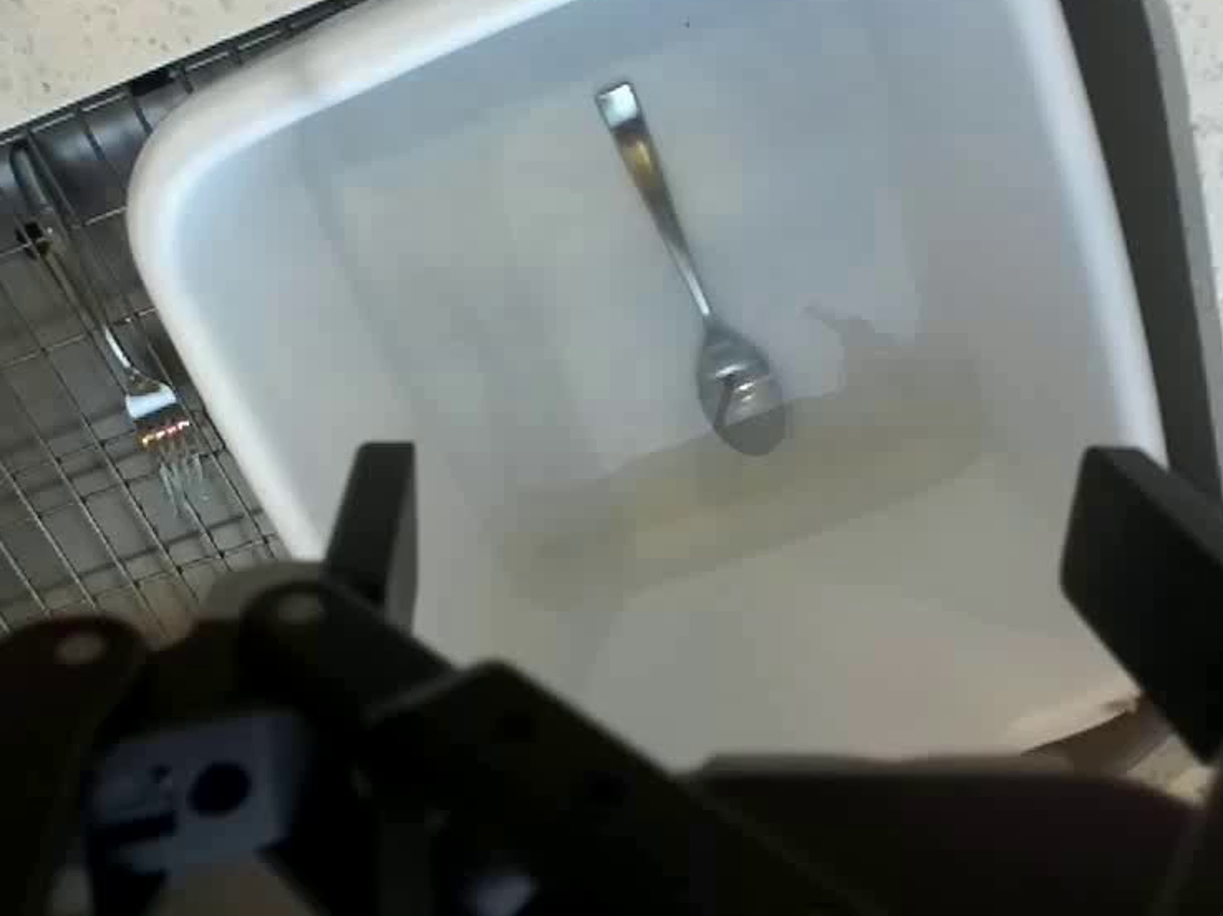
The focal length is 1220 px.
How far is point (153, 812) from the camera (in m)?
0.111
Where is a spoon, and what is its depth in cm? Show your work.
Location: (736, 378)
Opposite edges: (595, 103), (768, 451)
Span in the image = √((768 − 595)² + (451 − 103)²) = 389 px
Real span ≈ 20.0 cm
Depth = focal length × real span ÷ span in the image = 1220 × 20.0 ÷ 389 = 62.7 cm
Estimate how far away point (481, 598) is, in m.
0.623
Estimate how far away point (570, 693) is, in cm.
60.4
